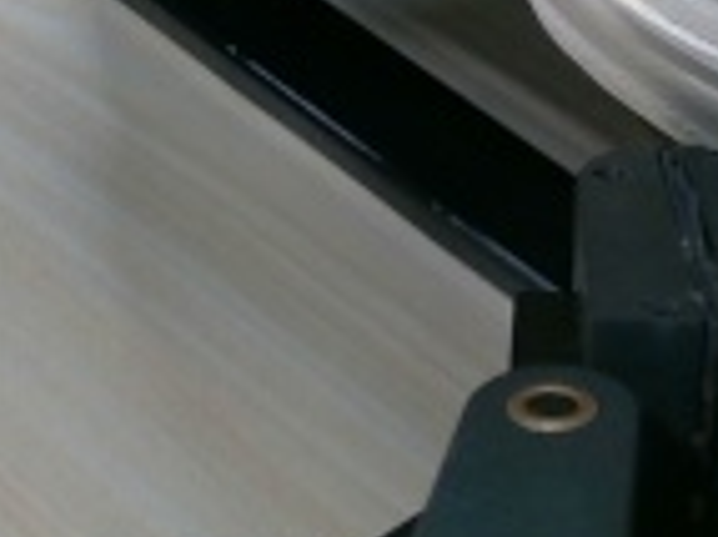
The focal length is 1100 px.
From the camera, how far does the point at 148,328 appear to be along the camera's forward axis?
245mm

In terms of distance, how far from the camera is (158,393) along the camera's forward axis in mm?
238

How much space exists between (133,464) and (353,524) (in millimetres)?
45

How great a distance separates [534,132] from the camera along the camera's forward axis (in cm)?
26.5

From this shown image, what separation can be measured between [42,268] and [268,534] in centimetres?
7.9

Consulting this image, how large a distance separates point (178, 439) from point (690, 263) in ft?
0.540

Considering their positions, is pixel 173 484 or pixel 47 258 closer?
pixel 173 484

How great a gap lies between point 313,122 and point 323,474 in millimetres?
81

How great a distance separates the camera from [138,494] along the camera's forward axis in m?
0.228

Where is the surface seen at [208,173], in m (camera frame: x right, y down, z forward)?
(-0.034, -0.023, 0.264)

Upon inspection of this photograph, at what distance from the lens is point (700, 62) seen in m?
0.095

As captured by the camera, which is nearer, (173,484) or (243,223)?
(173,484)

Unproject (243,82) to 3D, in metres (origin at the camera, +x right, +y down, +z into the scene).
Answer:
(-0.027, -0.045, 0.269)

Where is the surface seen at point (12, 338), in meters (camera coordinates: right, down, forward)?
(-0.070, 0.014, 0.246)

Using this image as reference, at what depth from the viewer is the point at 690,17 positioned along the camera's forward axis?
0.297ft

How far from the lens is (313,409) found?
233 mm

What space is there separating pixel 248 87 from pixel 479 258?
7.2 cm

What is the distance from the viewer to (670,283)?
3.14 inches

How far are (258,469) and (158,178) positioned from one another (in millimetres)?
75

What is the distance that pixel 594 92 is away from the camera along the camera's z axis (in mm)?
269
